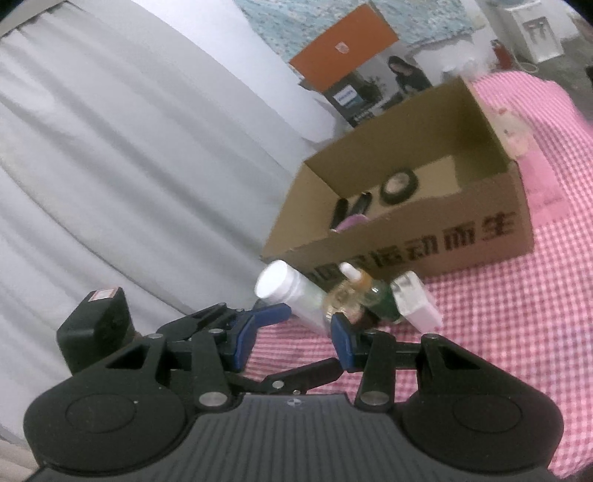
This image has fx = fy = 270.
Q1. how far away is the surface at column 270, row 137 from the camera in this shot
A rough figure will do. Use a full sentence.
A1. The range from the camera to the surface at column 270, row 137 is 1493 mm.

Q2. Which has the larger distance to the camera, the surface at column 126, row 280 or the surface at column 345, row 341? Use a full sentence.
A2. In terms of distance to the camera, between the surface at column 126, row 280 and the surface at column 345, row 341 the larger belongs to the surface at column 126, row 280.

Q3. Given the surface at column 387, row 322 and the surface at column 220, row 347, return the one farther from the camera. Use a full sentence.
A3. Between the surface at column 387, row 322 and the surface at column 220, row 347, the greater distance from the camera belongs to the surface at column 387, row 322.

